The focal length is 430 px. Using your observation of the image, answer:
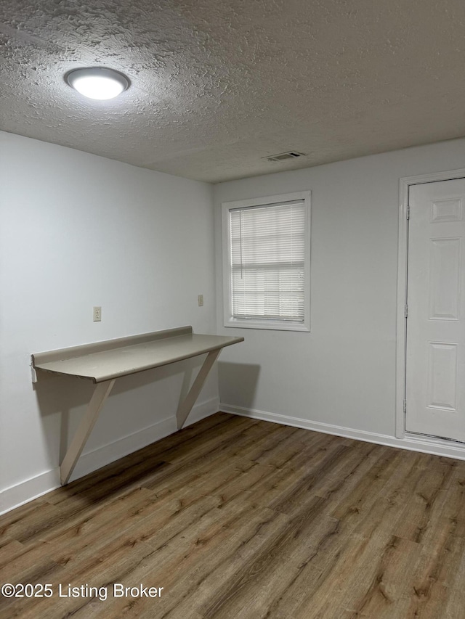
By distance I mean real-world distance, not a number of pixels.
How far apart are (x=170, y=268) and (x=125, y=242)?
538mm

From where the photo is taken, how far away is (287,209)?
3797 millimetres

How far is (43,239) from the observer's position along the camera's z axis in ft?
8.96

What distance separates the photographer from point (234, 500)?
262 cm

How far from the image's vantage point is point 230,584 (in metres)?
1.91

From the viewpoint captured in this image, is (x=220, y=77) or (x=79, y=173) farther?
(x=79, y=173)

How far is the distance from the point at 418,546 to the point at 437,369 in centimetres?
138

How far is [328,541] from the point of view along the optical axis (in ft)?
7.20

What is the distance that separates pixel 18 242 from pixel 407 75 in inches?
88.9

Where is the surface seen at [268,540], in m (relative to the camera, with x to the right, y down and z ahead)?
(0.18, 1.18, 2.22)

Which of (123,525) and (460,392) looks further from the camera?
(460,392)

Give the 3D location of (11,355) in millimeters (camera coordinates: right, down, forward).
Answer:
(-1312, 272, 2578)

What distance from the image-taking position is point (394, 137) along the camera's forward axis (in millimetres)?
2857

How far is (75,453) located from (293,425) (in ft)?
6.33

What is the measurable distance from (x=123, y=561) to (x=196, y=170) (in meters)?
2.83

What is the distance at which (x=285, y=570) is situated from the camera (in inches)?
78.4

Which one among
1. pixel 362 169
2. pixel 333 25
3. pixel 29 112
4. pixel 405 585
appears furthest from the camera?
pixel 362 169

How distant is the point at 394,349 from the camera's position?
10.8ft

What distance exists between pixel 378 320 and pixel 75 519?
2470 millimetres

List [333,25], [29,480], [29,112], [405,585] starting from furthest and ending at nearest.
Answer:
1. [29,480]
2. [29,112]
3. [405,585]
4. [333,25]

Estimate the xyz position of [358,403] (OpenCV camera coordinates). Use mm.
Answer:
(1021, 765, 3510)

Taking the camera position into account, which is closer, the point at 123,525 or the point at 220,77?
the point at 220,77

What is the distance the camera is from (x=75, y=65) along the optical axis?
5.75ft
